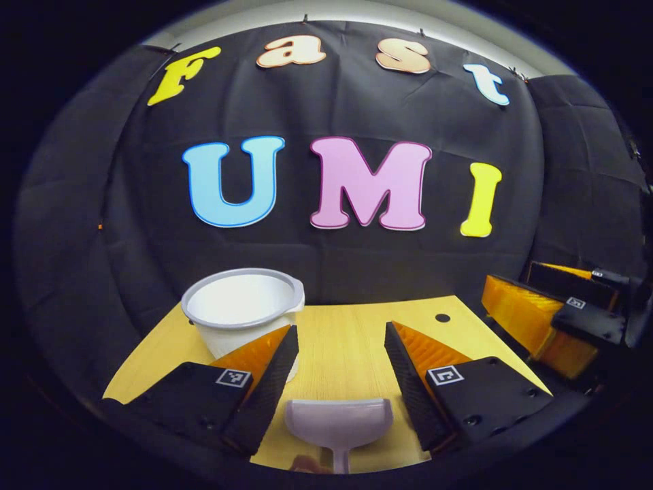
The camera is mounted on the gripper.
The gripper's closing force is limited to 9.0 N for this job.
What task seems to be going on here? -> Picking up a dustpan, perhaps to empty it
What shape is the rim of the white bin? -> Round
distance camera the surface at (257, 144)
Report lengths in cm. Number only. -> 42.7
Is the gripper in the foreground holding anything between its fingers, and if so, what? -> Nothing, its fingers are open
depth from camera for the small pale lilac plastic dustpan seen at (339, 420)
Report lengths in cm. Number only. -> 21.6
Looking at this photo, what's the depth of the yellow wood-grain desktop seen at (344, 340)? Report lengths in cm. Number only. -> 43.9
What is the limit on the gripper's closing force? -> 9.0 N
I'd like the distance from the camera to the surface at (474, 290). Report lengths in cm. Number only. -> 59.9
